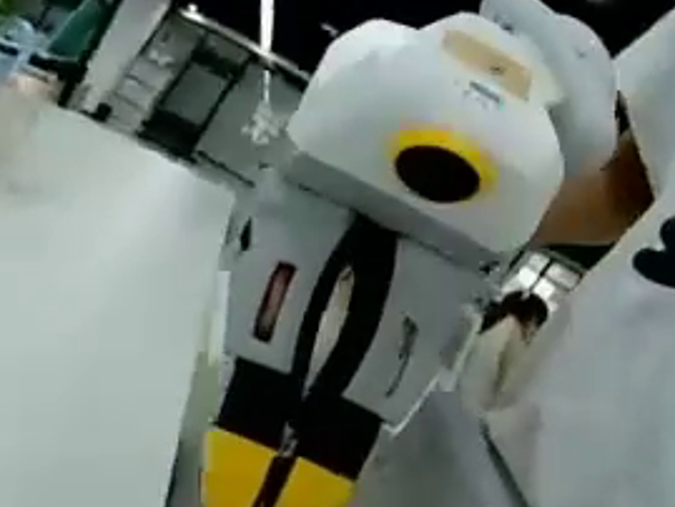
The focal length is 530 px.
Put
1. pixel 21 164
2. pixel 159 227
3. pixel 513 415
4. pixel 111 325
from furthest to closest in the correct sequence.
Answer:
pixel 159 227 > pixel 21 164 > pixel 111 325 > pixel 513 415

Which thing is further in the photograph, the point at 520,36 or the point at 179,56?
the point at 179,56

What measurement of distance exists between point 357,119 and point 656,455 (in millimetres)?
146

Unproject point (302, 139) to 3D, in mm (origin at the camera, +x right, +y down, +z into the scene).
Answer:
(-9, -33, 148)

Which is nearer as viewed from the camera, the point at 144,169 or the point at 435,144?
the point at 435,144

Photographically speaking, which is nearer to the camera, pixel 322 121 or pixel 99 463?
pixel 322 121

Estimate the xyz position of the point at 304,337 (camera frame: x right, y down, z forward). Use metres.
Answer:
(-0.010, 0.026, 0.161)

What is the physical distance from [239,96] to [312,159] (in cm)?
605.6

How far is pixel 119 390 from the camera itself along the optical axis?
1.159 ft

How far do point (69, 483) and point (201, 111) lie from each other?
6005mm

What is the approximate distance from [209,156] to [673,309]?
6078 millimetres

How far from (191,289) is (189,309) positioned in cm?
6.8

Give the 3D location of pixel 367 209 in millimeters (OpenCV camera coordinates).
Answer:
(10, -14, 168)

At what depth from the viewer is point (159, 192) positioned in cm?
109.3

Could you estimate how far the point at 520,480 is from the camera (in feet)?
0.739

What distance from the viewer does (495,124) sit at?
12.3cm

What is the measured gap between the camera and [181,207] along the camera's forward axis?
3.508 feet

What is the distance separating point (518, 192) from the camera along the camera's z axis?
13.3cm

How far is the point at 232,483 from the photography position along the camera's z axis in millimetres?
141

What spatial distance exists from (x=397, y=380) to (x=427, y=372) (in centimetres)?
1.1

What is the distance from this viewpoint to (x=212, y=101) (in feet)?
19.045

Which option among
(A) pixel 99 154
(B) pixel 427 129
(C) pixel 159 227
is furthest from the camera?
(A) pixel 99 154

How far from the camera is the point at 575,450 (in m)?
0.196
